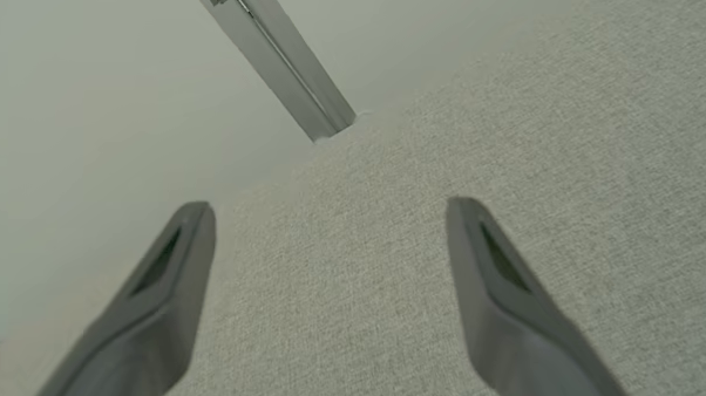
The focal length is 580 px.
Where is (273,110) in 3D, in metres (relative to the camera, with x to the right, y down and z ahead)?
(-0.110, -0.121, 0.790)

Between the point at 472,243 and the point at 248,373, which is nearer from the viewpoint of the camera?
the point at 472,243

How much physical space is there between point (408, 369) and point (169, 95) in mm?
618

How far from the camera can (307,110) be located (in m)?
0.795

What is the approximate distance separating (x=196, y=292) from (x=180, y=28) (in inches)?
27.39

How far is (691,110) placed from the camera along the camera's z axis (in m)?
0.278

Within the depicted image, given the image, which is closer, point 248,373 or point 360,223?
point 248,373

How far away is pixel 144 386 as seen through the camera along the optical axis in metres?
0.077

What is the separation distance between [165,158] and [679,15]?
671 mm

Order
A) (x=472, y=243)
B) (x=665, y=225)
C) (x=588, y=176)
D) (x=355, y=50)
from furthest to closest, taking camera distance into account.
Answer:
(x=355, y=50)
(x=588, y=176)
(x=665, y=225)
(x=472, y=243)

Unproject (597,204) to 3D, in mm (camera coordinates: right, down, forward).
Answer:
(109, 3, 268)

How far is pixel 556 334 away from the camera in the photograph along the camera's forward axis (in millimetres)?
81

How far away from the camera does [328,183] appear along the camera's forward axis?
41.7 cm

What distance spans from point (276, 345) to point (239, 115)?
526mm

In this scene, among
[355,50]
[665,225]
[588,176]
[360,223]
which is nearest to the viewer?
[665,225]

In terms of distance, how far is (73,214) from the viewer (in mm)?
872

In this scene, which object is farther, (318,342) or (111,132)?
(111,132)

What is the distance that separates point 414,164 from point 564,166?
0.331 feet

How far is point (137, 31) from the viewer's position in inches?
28.18

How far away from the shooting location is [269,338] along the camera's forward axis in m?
0.322

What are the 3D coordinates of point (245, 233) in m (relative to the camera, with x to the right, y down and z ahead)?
(-0.081, 0.027, 0.432)

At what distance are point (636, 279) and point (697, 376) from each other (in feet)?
0.146

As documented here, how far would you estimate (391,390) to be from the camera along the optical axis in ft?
0.839
